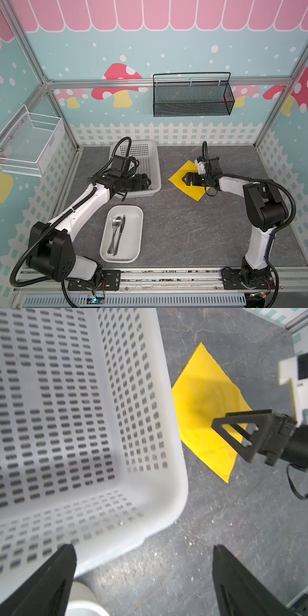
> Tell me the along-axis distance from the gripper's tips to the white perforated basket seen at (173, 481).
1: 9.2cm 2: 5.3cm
1
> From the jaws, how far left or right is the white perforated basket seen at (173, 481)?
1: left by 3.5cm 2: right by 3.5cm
2
